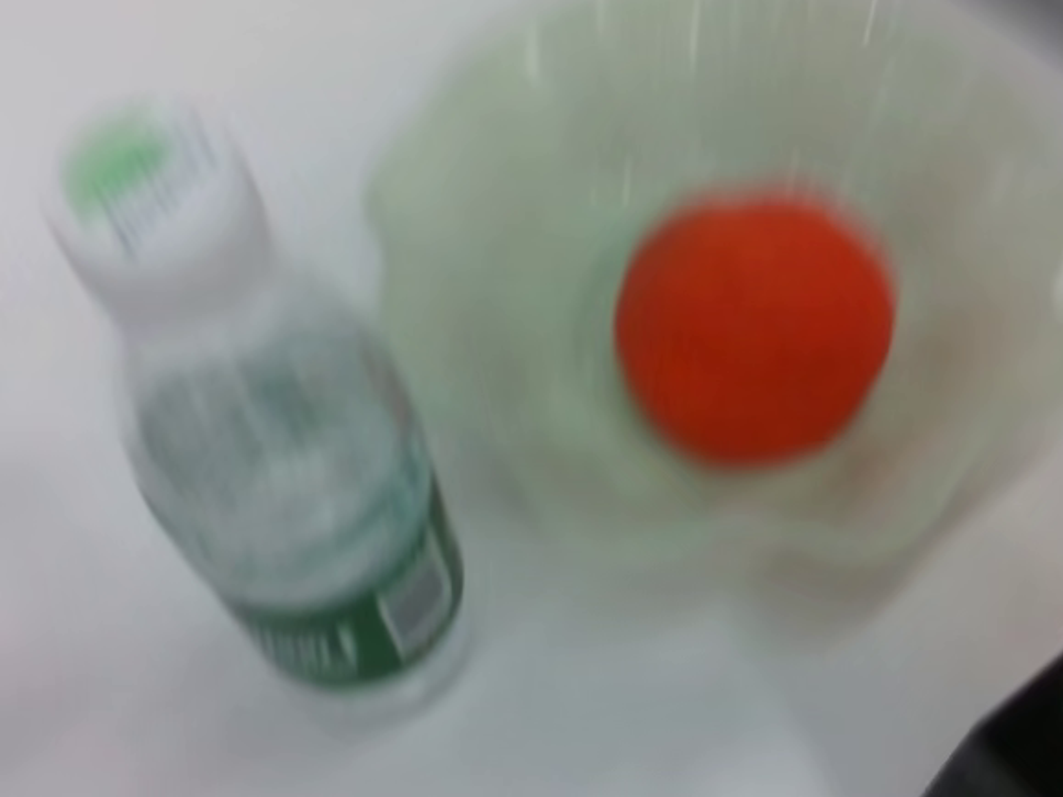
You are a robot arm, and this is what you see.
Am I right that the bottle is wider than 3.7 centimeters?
yes
